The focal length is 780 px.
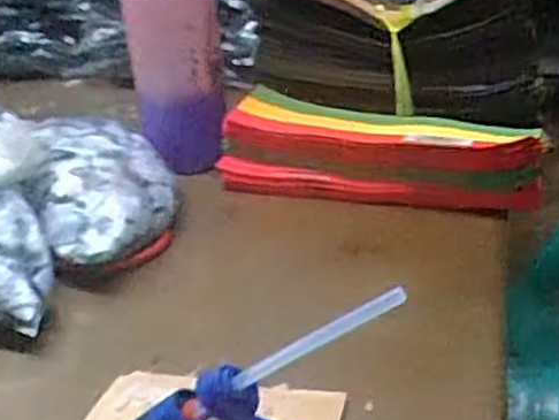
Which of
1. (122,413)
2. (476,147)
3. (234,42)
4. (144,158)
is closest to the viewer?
(122,413)

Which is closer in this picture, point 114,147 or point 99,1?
point 114,147

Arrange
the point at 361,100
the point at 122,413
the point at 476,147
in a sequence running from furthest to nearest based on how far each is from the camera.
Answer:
the point at 361,100 > the point at 476,147 > the point at 122,413

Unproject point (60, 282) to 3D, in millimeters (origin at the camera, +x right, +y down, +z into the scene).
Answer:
(-185, 61, 668)

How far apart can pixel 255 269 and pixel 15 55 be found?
0.67 metres

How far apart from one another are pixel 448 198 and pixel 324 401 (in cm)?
27.2

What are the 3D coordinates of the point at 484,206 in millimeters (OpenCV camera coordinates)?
(191, -3, 716)

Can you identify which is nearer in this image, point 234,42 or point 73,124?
point 73,124

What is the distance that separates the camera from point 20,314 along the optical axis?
583 mm

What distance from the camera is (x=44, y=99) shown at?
121.8 centimetres

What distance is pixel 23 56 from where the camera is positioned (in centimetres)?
116.7

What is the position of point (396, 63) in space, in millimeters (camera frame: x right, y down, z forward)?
(122, -152, 802)

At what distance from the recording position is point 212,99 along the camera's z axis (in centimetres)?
82.1

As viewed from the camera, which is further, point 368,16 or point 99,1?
point 99,1

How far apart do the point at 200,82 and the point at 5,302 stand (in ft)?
1.06

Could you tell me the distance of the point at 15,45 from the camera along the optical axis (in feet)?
3.81

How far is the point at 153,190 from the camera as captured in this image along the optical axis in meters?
0.71

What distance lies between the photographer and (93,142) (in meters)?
0.73

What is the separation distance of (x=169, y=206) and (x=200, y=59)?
0.543 ft

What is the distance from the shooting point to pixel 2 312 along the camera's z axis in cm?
58.5

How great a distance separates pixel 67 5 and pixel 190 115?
0.38 m

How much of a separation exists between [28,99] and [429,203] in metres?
0.74

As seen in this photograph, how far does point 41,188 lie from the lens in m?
0.68
